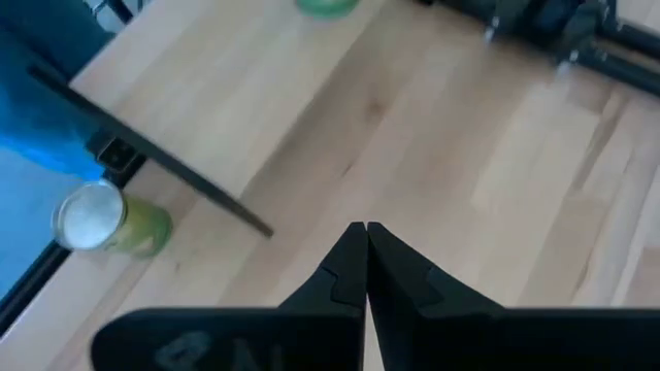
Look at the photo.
Let me know whether the green can near (104, 221) exceeds 1 in in width. Yes.
Compute the depth of the green can near (104, 221) in camera coordinates. 12.2 in.
